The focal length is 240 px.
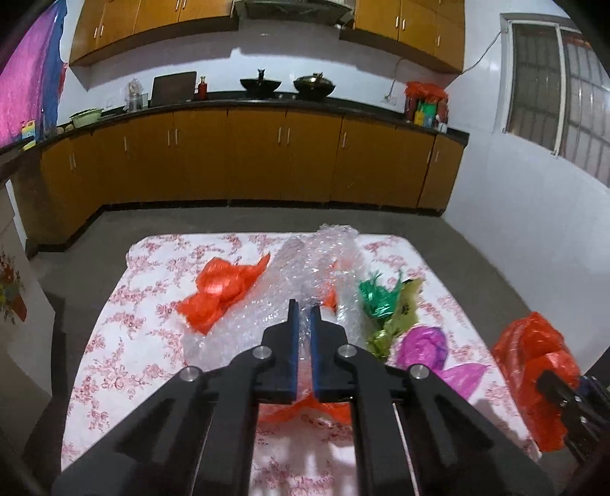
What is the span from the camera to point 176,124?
1.203 meters

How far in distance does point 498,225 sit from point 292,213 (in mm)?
1576

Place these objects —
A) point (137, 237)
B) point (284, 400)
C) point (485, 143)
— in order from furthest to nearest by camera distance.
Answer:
point (485, 143)
point (137, 237)
point (284, 400)

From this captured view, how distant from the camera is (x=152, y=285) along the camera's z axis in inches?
11.58

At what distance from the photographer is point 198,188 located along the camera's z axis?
1492 millimetres

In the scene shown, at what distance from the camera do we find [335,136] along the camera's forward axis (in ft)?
4.699

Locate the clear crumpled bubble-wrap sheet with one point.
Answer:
[305, 267]

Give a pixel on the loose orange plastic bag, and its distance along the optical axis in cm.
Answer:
(221, 292), 25.8 cm

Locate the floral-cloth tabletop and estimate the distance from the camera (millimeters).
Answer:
(114, 343), 201 millimeters

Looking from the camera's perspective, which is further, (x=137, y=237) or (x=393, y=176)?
(x=393, y=176)

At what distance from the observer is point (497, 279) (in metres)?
1.229

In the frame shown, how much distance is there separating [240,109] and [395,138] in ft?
3.574

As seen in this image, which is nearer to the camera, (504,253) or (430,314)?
(430,314)

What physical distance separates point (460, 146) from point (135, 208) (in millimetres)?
2752

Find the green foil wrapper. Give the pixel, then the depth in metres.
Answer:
(379,295), 0.236 metres

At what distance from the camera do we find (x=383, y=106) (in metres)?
1.801

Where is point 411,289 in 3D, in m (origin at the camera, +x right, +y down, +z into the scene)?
(0.135, 0.051, 0.270)

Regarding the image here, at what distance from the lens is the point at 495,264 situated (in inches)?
52.47

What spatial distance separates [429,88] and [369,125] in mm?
974

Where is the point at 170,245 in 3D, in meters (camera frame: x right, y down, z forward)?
(-0.242, -0.007, 0.380)

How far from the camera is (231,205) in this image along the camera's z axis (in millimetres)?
1655
